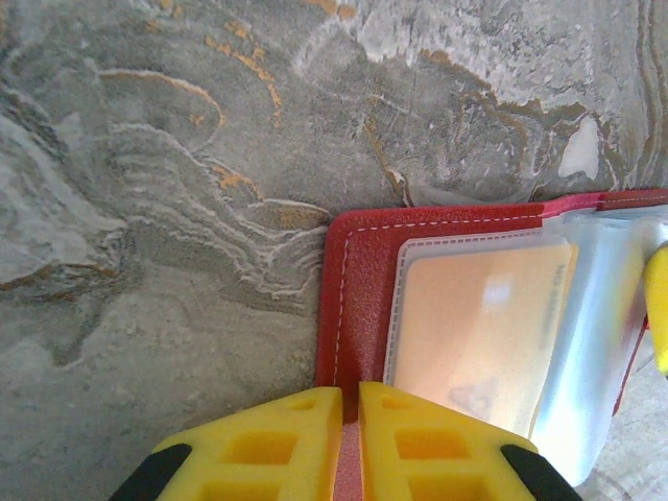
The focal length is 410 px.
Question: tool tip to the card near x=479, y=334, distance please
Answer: approx 1.5 inches

